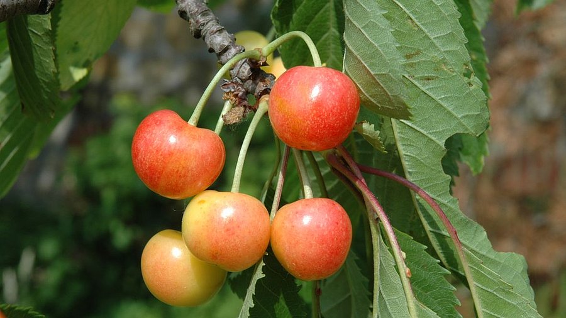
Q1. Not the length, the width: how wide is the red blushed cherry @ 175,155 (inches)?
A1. 0.9 inches

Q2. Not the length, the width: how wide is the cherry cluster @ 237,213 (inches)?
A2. 2.1 inches

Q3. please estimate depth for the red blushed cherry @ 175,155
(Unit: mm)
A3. 220 millimeters

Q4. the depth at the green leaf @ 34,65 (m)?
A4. 0.260 meters

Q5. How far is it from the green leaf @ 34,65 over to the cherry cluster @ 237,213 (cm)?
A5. 8.3 centimeters

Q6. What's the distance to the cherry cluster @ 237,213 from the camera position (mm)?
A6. 217 millimeters

